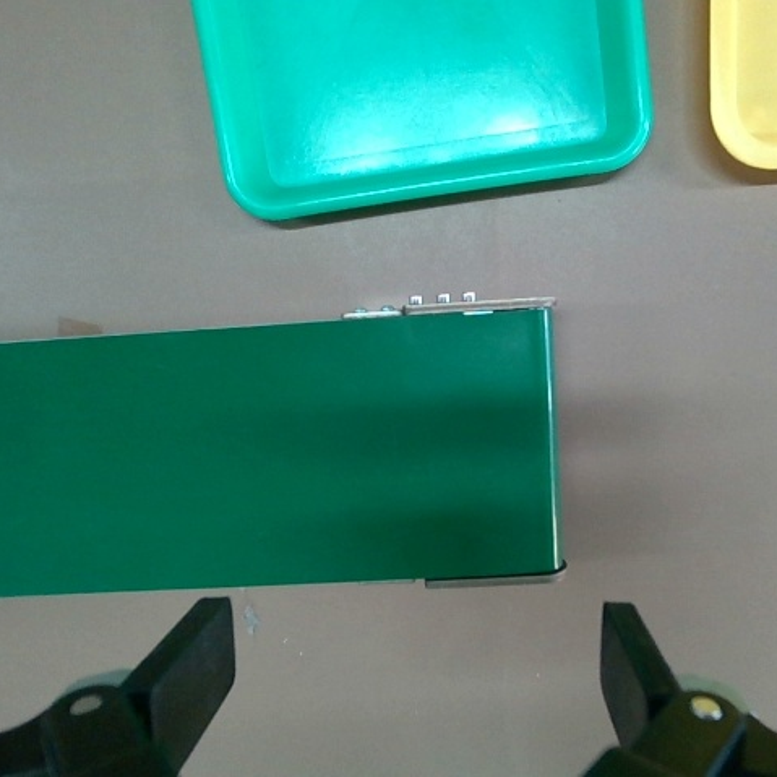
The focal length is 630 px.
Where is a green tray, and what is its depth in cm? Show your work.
Location: (354, 103)
Edges: (213, 109), (651, 109)
Span in pixels = 651 - 213 = 438 px
Real span ≈ 25.4 cm
Depth = focal length * real span / span in pixels = 630 * 25.4 / 438 = 36.5 cm
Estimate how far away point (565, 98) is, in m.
0.379
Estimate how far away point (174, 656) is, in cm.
12.2
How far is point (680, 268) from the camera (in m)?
0.394
